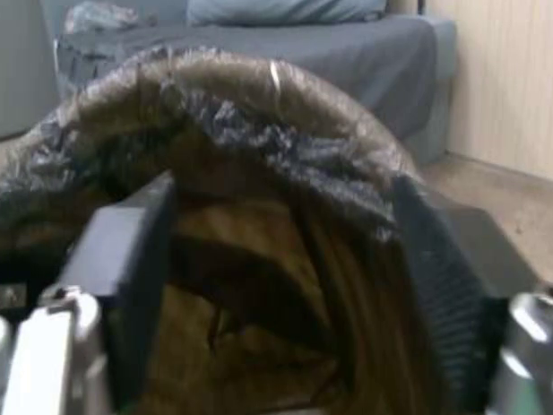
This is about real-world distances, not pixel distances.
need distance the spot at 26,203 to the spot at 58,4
That's roughly 1819 mm.
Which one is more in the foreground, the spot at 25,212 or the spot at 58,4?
The spot at 25,212 is closer to the camera.
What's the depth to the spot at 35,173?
I'd say 197 mm.
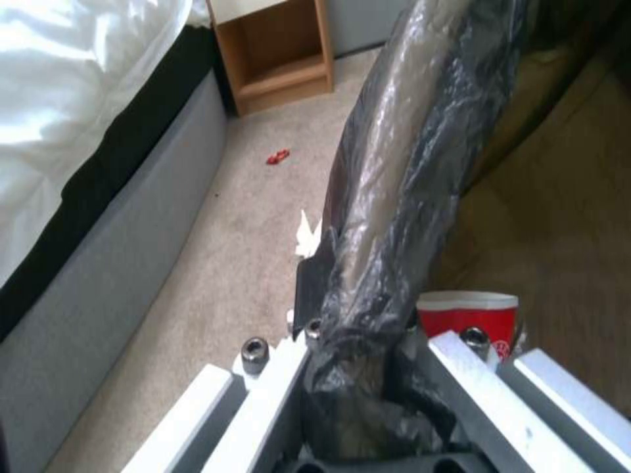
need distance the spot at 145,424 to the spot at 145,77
That's roughly 569 mm.
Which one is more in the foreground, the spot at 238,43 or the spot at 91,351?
The spot at 91,351 is closer to the camera.
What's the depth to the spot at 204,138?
I'd say 967 mm.
